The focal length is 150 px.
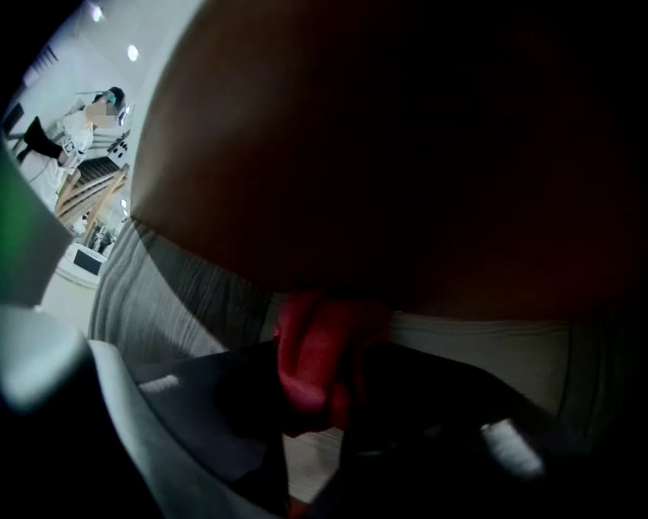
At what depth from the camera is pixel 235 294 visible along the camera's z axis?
0.113 metres

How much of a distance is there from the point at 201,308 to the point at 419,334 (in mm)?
153

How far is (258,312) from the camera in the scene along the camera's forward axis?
138mm

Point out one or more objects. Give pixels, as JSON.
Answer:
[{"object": "red cloth", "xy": [314, 349]}]

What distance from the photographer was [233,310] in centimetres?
11.1

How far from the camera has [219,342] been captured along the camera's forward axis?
98 millimetres

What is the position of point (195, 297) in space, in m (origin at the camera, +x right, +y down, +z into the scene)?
(-0.086, 0.026, 0.083)

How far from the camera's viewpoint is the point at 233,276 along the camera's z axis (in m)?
0.111

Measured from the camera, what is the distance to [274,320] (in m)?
0.141

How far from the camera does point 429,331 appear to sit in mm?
90

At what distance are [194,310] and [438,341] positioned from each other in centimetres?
16.8

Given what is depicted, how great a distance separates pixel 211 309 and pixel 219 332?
0.021 m

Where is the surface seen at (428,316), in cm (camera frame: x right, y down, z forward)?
(7.8, 4.3, 9.7)

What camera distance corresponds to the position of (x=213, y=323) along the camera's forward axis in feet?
0.309
